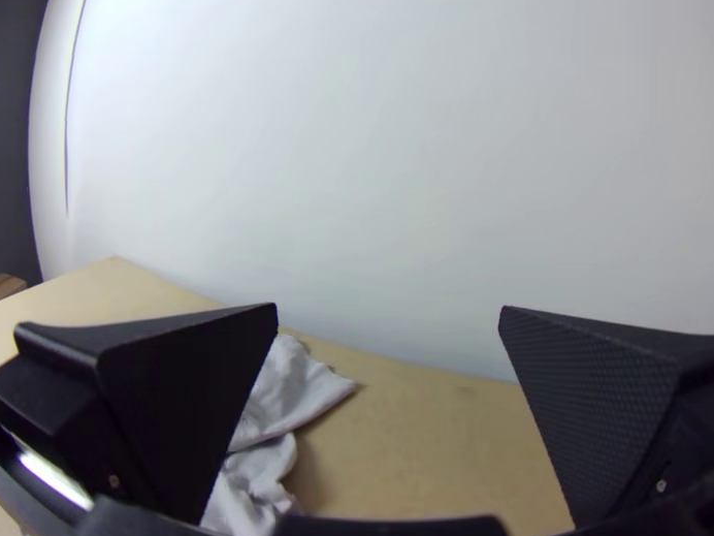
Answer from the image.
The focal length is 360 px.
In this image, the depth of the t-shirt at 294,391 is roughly 46.8 centimeters.
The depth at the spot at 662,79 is 31.3 centimeters.
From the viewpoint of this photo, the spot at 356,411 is 44.9 centimeters away.
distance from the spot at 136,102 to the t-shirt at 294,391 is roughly 70.3 centimeters
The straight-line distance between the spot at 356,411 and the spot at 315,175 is 35.8 centimeters.
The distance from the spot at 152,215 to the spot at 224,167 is 25.9 centimeters.
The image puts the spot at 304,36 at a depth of 47.2 centimeters.
